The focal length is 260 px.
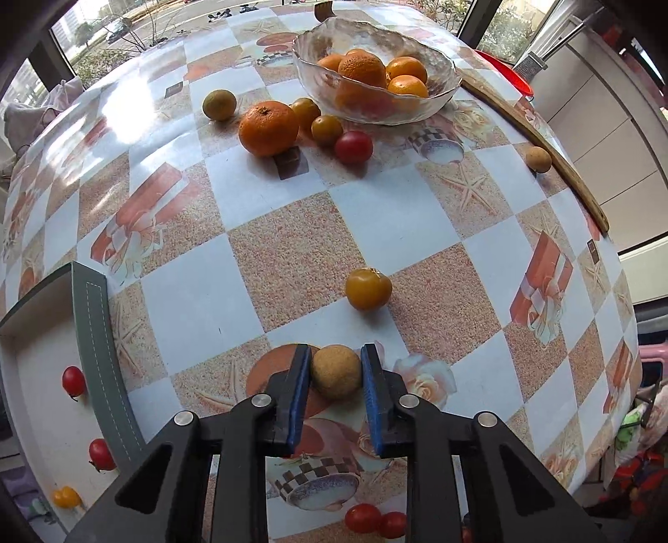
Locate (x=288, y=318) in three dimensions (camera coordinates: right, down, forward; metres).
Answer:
(-0.025, 0.017, 0.133)

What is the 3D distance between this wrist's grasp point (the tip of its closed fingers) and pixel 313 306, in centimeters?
2.7

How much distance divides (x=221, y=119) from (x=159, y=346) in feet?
0.541

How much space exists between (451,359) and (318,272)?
91mm

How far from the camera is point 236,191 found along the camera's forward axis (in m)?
0.144

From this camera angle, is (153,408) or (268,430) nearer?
(268,430)

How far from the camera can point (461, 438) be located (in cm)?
6.3

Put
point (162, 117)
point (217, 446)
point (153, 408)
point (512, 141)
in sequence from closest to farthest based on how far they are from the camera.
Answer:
point (217, 446) → point (153, 408) → point (162, 117) → point (512, 141)

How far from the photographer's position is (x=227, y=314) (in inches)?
5.11

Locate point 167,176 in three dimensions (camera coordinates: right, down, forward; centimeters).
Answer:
(-12.1, -7.8, 14.2)

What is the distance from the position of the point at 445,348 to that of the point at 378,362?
55 millimetres

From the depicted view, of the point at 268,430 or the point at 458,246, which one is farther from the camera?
the point at 458,246

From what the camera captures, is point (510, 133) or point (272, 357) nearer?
point (272, 357)

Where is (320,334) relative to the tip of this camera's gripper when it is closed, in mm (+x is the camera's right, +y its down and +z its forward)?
(-8, -9, 2)

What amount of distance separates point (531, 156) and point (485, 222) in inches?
4.12

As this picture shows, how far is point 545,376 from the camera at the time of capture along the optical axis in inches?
5.46

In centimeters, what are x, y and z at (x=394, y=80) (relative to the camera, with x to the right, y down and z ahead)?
(4.2, -14.9, 14.1)

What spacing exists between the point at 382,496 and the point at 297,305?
0.127 meters

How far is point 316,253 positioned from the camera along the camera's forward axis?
0.462 feet

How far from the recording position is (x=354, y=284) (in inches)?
4.80

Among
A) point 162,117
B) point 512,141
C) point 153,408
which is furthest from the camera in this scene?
point 512,141

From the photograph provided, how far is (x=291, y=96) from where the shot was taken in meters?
0.165

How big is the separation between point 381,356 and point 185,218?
144 millimetres

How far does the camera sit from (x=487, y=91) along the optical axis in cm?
18.3

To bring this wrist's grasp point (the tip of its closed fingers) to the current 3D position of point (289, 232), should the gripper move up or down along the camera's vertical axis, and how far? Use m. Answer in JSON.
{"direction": "up", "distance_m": 0.065}

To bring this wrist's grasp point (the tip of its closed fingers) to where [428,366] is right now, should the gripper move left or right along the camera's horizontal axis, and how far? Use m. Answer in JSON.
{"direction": "right", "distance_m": 0.052}

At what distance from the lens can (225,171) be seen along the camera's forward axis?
5.77 inches
